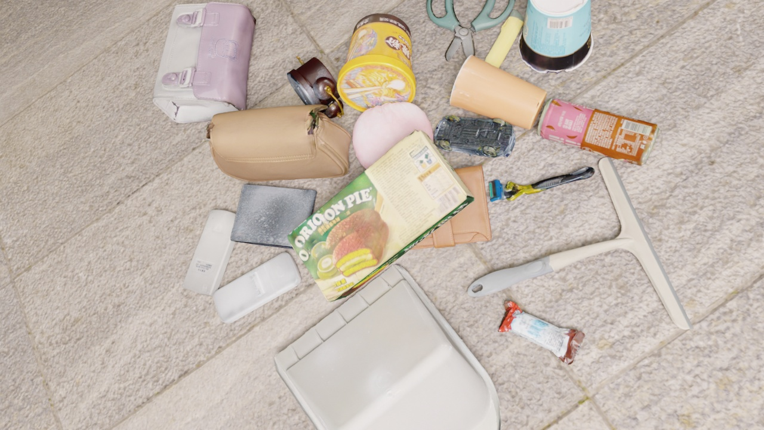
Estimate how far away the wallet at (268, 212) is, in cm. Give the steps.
Opposite edges: (238, 203), (312, 212)
Physical size ≈ 11.5 cm
Size in pixels = √((312 − 238)² + (212 − 203)²) = 75 px
Focal length ≈ 550 px
Depth = focal length × physical size ÷ size in pixels = 550 × 11.5 ÷ 75 = 84.3 cm
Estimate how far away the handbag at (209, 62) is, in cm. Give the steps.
Opposite edges: (204, 3), (204, 121)
Physical size ≈ 20.5 cm
Size in pixels = 121 − 3 = 118 px
Depth = focal length × physical size ÷ size in pixels = 550 × 20.5 ÷ 118 = 95.6 cm
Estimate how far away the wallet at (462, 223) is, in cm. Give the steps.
Opposite edges: (455, 168), (455, 245)
Physical size ≈ 10.7 cm
Size in pixels = 245 − 168 = 77 px
Depth = focal length × physical size ÷ size in pixels = 550 × 10.7 ÷ 77 = 76.4 cm
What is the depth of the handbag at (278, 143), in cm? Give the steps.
Opposite edges: (210, 148), (350, 139)
Physical size ≈ 21.0 cm
Size in pixels = √((350 − 210)² + (148 − 139)²) = 140 px
Depth = focal length × physical size ÷ size in pixels = 550 × 21.0 ÷ 140 = 82.5 cm
